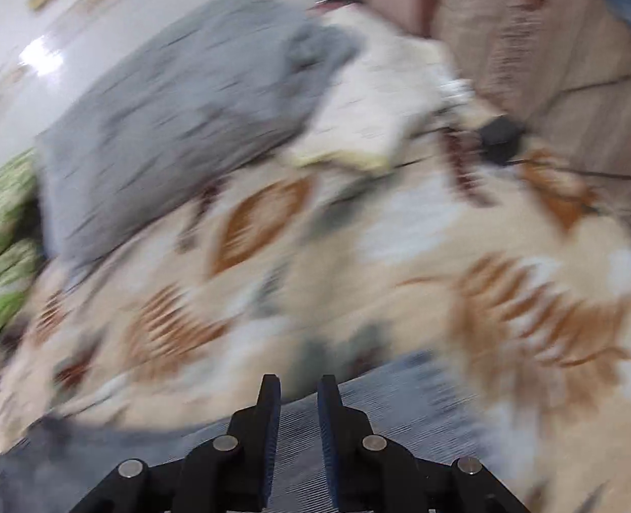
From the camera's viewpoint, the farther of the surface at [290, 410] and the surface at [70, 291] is the surface at [70, 291].
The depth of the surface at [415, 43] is 43 centimeters.
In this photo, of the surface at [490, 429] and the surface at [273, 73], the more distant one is the surface at [273, 73].
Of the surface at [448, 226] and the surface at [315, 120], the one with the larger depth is the surface at [315, 120].
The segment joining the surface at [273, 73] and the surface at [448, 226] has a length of 29 centimeters.
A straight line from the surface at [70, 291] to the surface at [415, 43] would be 77 centimeters long.
